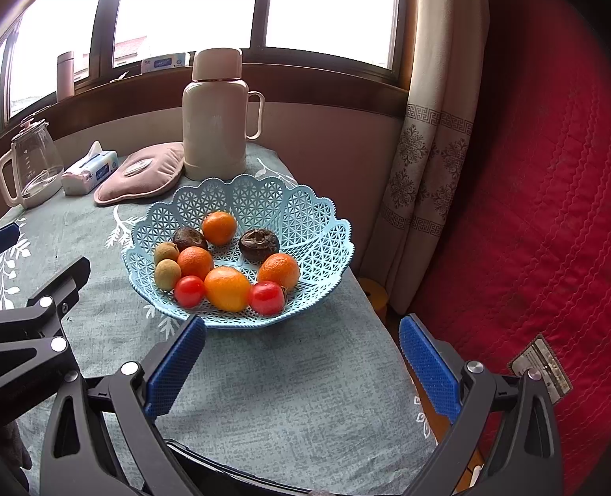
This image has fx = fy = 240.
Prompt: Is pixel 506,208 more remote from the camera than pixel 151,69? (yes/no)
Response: yes

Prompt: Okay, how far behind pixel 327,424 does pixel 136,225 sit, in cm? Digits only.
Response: 6.8

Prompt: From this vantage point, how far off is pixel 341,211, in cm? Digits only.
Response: 91.4

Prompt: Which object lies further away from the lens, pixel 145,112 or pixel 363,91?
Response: pixel 363,91

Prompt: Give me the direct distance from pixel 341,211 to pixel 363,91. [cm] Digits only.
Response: 45.5

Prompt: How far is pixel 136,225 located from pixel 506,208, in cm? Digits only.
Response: 92.6

